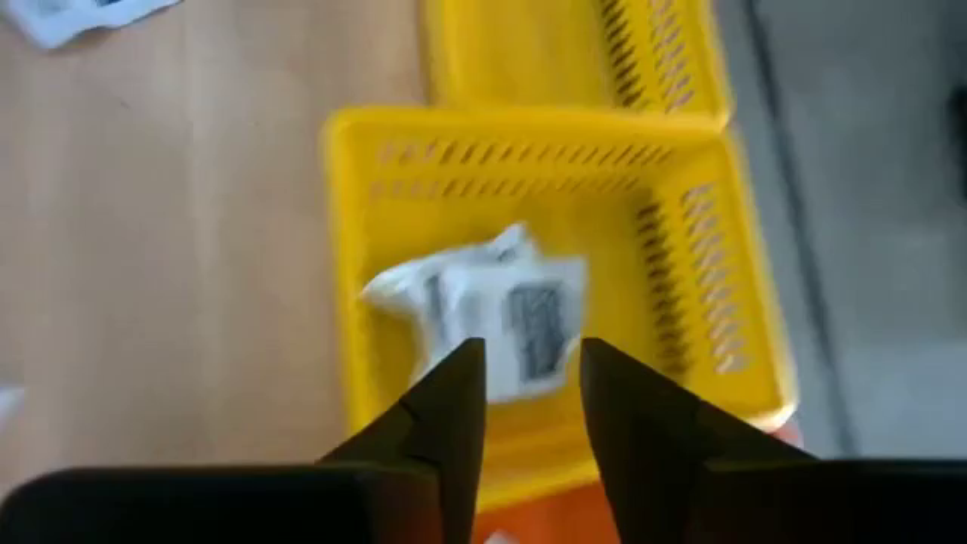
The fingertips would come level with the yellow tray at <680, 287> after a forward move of 10.1 centimeters.
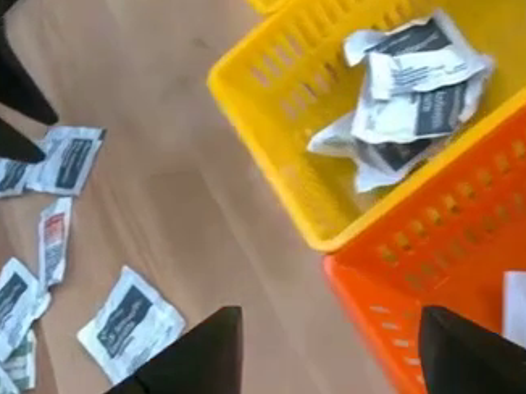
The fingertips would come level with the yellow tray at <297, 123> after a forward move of 17.0 centimeters.
